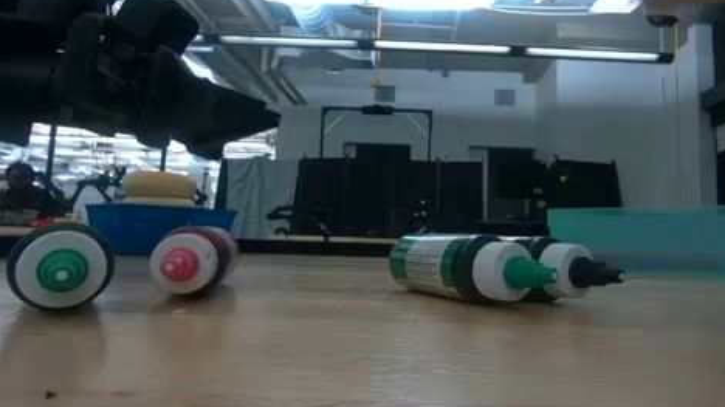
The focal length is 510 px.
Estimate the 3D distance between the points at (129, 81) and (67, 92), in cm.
4.6
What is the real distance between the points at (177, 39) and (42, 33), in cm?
9.3
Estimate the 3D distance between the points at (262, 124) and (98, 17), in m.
0.127
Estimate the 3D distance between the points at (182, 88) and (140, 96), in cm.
2.9
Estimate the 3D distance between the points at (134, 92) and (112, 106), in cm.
3.9
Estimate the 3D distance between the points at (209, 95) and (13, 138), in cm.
17.3
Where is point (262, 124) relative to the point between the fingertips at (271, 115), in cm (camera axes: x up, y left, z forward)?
-0.6, 1.0, 1.1
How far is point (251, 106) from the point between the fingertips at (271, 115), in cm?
2.0
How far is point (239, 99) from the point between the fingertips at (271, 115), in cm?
2.7
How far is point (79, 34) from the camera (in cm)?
29.5
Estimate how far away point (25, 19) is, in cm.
36.9
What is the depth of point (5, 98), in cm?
37.0
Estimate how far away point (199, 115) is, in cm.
35.4
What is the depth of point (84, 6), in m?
0.388
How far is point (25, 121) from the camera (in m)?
0.401
